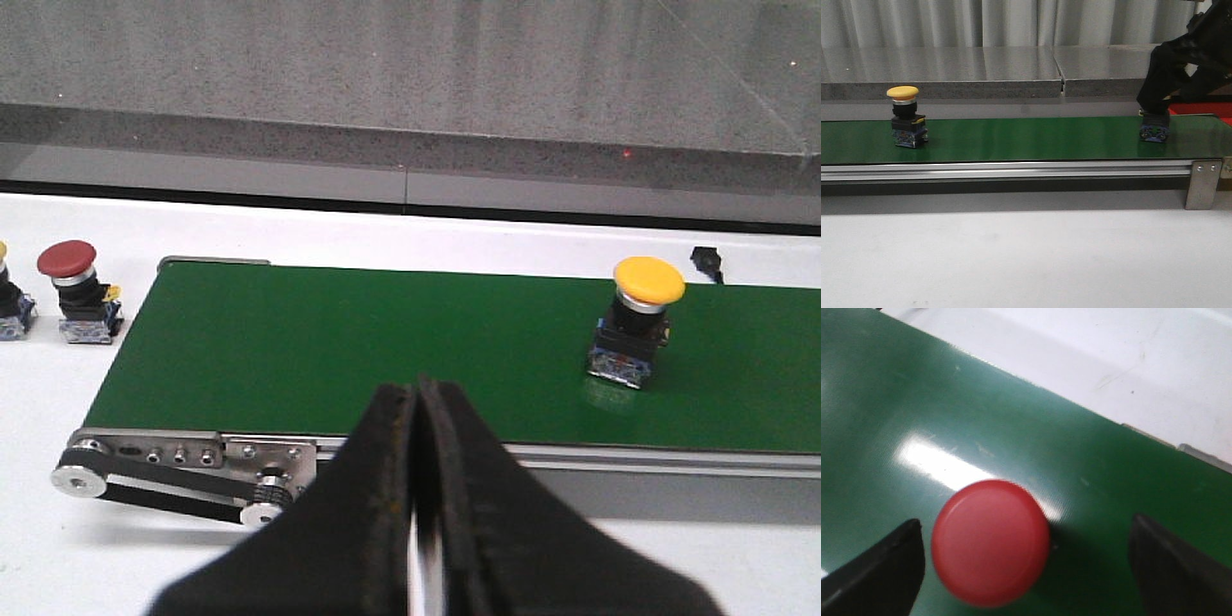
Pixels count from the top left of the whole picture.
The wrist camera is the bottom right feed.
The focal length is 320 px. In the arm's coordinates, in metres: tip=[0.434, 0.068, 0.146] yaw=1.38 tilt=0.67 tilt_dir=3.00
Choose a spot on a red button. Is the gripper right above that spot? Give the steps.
Red button: pixel (991, 542)
Where the gripper would land: (1032, 541)
Error right in the image: about -0.013 m
Error up in the image: about -0.001 m
Image right, in the arm's axes = (cos(yaw), sin(yaw)) = (cos(1.38), sin(1.38)) = (0.190, 0.982)
Image up, in the arm's axes = (-sin(yaw), cos(yaw)) = (-0.982, 0.190)
Move = error right * image right + error up * image up = -0.013 * (0.190, 0.982) + (-0.001) * (-0.982, 0.190) = (-0.001, -0.013) m
New position = tip + move = (0.434, 0.068) + (-0.001, -0.013) = (0.433, 0.055) m
Distance to move = sqrt((-0.001)^2 + (-0.013)^2) = 0.013 m
Lined up (within 0.02 m)? 0.013 < 0.02, so yes
